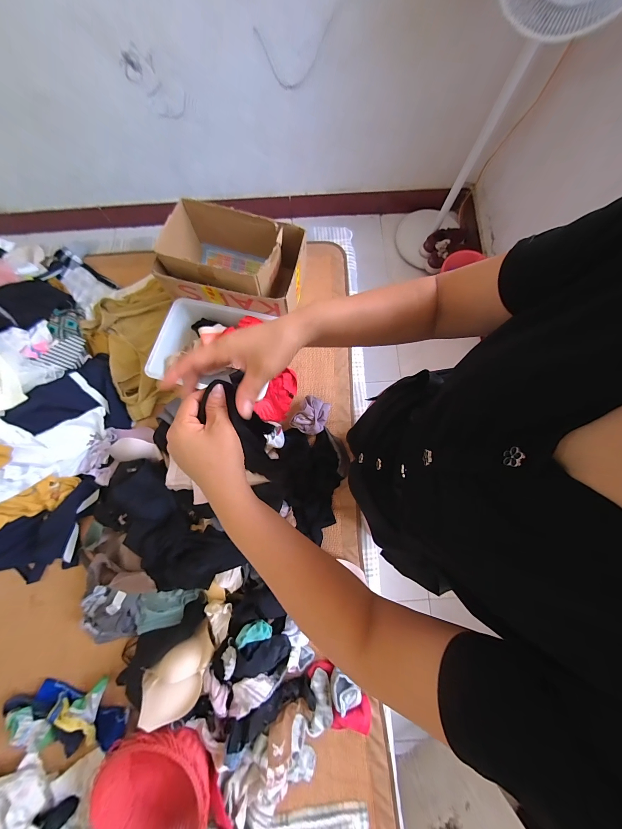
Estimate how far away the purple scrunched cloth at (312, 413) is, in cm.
87.7
